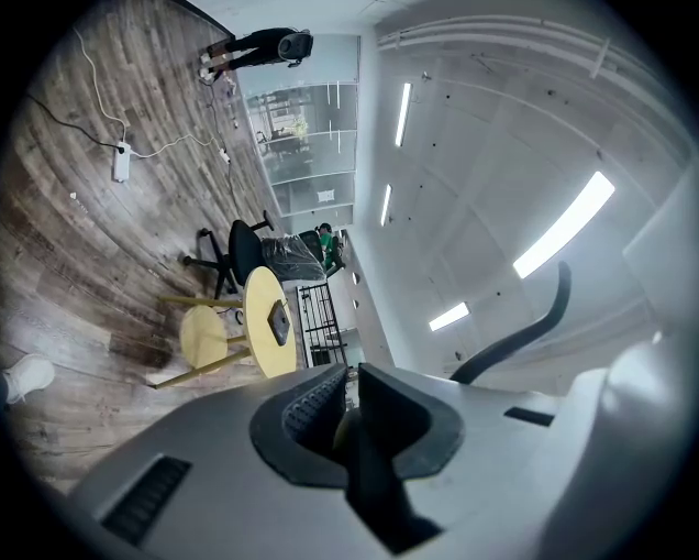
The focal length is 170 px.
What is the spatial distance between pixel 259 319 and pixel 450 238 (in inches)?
147.03

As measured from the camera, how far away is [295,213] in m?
4.843

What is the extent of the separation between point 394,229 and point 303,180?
319.8cm

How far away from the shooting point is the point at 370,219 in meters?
5.794

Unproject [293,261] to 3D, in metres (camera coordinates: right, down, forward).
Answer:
(-0.514, -0.174, 1.490)

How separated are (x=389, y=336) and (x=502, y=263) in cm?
299.8

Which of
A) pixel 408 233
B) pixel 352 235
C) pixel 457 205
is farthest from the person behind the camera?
pixel 352 235

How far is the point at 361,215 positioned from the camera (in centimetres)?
554.8

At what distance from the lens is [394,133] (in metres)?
3.399

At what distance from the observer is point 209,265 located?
107.7 cm

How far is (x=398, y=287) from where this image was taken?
15.700 feet

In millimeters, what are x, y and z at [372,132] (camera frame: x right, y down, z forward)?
(555, -3683, 3340)

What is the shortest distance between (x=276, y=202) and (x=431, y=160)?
4.121 meters

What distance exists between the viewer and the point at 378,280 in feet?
16.111

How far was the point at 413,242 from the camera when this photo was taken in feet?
14.920

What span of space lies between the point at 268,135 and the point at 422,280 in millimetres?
5303

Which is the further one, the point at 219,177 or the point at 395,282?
the point at 395,282

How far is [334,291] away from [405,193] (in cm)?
424.0

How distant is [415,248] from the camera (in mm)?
4499

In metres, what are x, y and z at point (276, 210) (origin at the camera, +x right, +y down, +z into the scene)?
(-2.121, -2.018, 4.410)

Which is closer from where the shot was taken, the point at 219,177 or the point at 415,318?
the point at 219,177

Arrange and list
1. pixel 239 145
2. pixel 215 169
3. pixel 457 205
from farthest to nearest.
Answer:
pixel 457 205 > pixel 239 145 > pixel 215 169

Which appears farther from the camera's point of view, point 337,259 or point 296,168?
point 296,168
